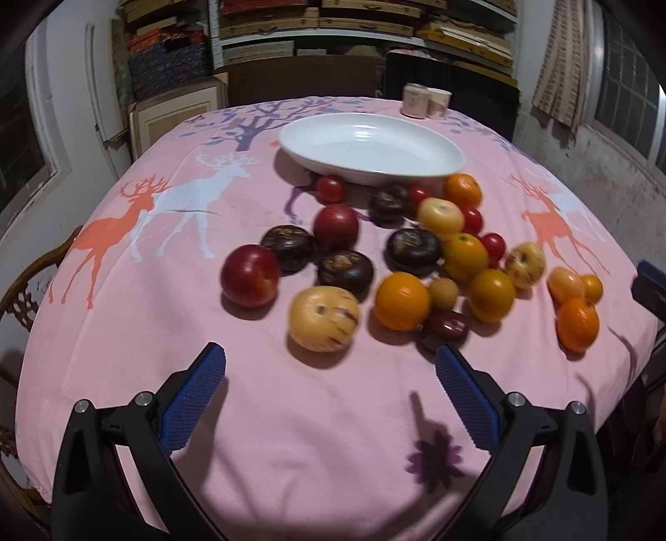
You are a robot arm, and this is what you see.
the spot at (281, 457) further than 6 cm from cam
Return a boolean.
Answer:
True
What's the range from the camera to the empty white oval plate at (371, 148) (cm)? Leave out the unit.
Answer:
34.4
How much more distant than the striped yellow melon at (324, 318) is the spot at (252, 160) (cm)? Leave out the unit.
Answer:
19.8
I'm wondering how far the empty white oval plate at (371, 148) is from the spot at (232, 256). (Unit: cm) Leave out the unit.
Answer:
28.6
Tell me if the spot at (540, 270) is nearer to the camera than 40 cm. Return a boolean.
Answer:
True
Tell me the distance between the camera and the red apple at (250, 276). (Unit: cm) Leave out the unit.
Answer:
15.0
What distance is the spot at (321, 426) from the camera at (cm)? Leave out the unit.
Answer:
11.4
Tell me the distance from the viewpoint to the spot at (197, 101). (Unit: cm) Leave out the unit.
Answer:
102.5
